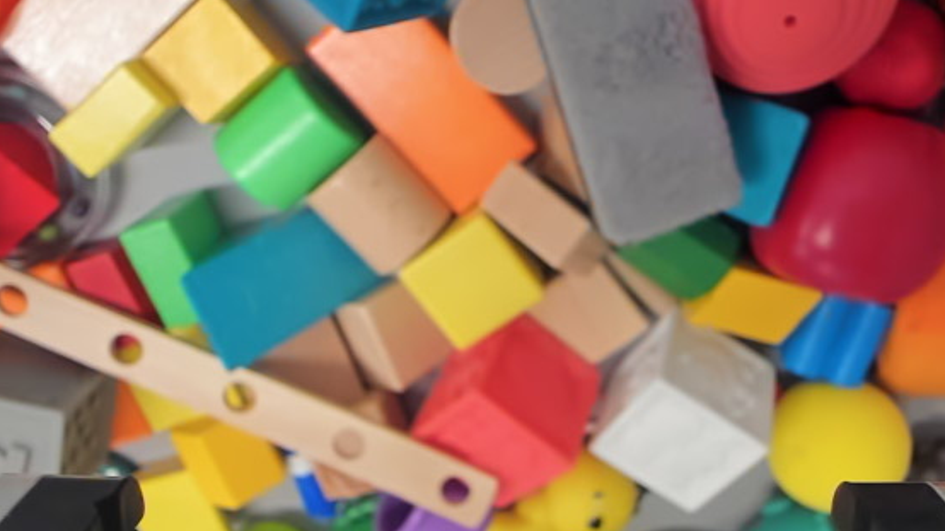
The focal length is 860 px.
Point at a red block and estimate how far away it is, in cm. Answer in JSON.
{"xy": [510, 407], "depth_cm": 35.0}
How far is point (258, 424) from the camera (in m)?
0.368
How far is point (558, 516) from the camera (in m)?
0.396
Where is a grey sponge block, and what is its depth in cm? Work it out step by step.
Location: (614, 43)
Edges: (546, 64), (697, 19)
Apparent size = √((697 - 546)² + (64 - 19)²) = 158 px
Physical size ≈ 5.3 cm
Depth = focal length × physical size / apparent size = 860 × 5.3 / 158 = 28.8 cm
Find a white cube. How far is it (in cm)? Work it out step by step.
Location: (684, 414)
Edges: (617, 367), (762, 460)
Apparent size = √((762 - 617)² + (460 - 367)²) = 172 px
Physical size ≈ 7.7 cm
Depth = focal length × physical size / apparent size = 860 × 7.7 / 172 = 38.5 cm
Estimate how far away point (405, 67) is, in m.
0.347
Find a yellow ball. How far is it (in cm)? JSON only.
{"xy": [838, 443], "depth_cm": 37.2}
